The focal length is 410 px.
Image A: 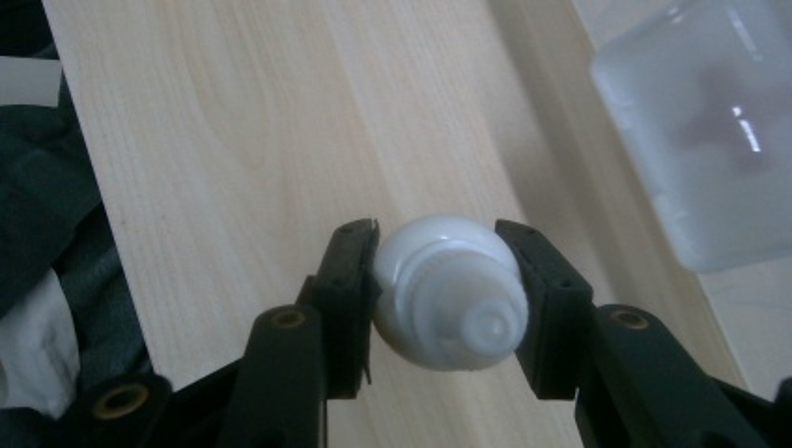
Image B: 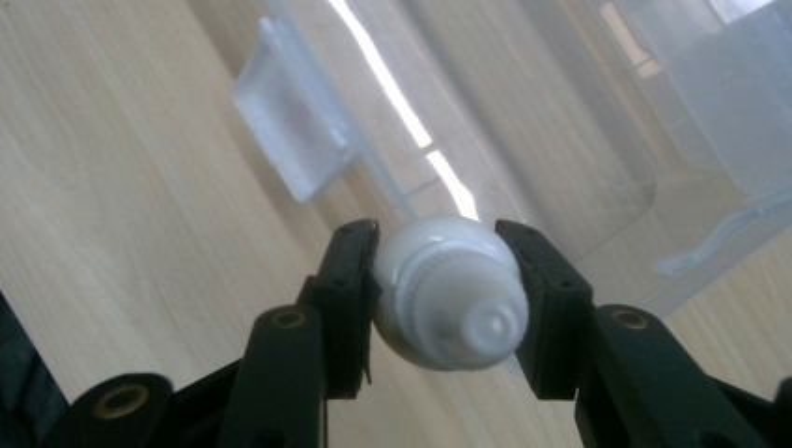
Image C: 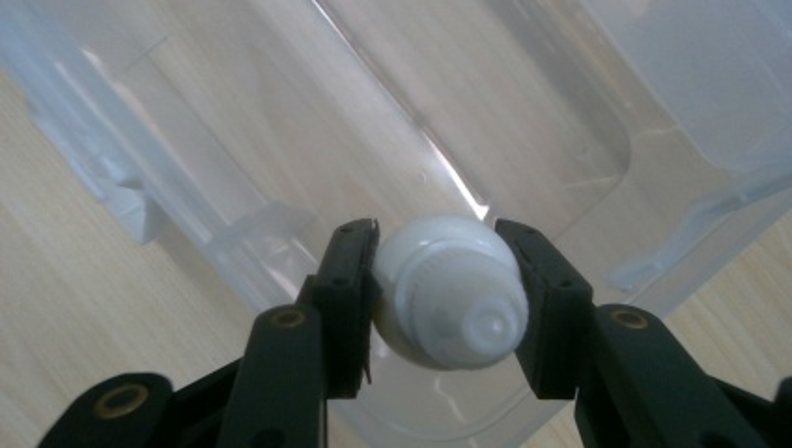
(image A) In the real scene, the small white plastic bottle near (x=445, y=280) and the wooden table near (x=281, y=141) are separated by 113 millimeters, point to point.
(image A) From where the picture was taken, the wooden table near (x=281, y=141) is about 164 millimeters away.
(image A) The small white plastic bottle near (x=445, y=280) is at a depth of 75 millimeters.
